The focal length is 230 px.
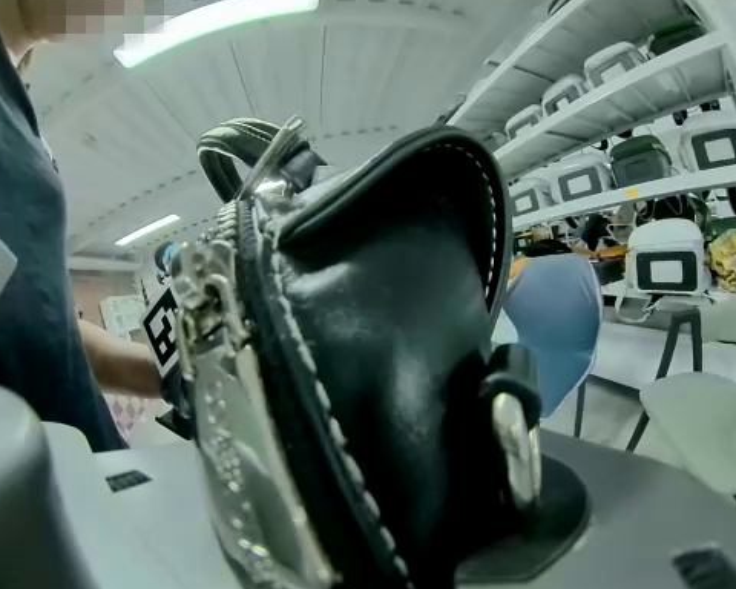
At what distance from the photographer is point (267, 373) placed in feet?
0.249

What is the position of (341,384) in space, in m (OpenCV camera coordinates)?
(-0.010, 0.033, 0.082)

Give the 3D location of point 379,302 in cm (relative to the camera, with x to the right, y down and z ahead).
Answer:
(0.5, 0.3, 9.6)

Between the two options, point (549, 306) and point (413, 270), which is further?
point (549, 306)

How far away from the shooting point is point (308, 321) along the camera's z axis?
85mm

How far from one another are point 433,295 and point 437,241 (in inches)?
1.06

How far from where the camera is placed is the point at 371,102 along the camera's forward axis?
2.443 m

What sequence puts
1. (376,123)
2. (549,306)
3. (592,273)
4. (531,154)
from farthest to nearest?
(376,123)
(531,154)
(549,306)
(592,273)

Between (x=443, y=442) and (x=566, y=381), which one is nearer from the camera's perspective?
(x=443, y=442)

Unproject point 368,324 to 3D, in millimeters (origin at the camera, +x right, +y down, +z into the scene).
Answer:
(0, 12, 92)

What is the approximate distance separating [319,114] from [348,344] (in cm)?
332.0

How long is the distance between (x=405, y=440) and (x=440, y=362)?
36 millimetres

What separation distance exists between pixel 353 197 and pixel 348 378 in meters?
0.075

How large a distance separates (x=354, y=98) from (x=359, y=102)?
0.094 metres

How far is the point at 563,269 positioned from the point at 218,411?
107.7 cm

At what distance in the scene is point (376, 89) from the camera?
2.234 metres

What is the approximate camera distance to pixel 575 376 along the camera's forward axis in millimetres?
618

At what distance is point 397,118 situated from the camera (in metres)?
2.871

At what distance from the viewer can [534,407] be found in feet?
0.248

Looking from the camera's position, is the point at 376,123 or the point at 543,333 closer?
the point at 543,333

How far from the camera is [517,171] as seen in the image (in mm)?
1556

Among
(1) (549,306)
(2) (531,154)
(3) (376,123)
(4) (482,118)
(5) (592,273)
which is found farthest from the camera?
(3) (376,123)

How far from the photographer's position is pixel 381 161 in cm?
9.7
